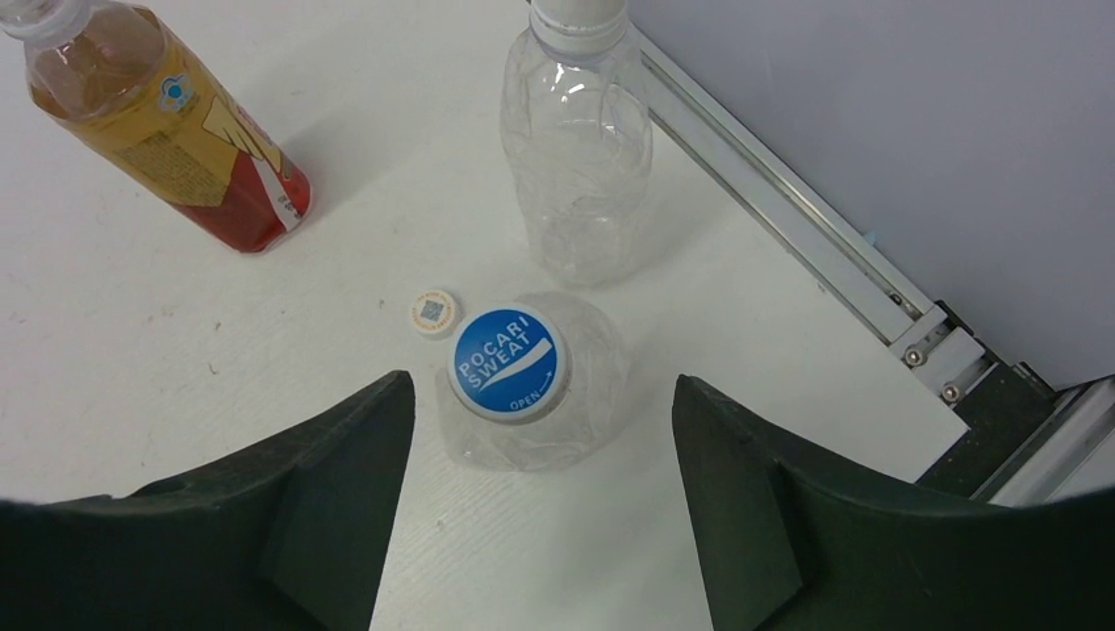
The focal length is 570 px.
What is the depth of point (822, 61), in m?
0.349
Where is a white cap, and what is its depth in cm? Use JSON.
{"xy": [579, 26], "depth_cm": 17.3}
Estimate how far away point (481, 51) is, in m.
0.419
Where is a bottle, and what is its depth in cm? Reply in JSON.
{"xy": [125, 88], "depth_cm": 24.6}
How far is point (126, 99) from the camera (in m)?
0.248
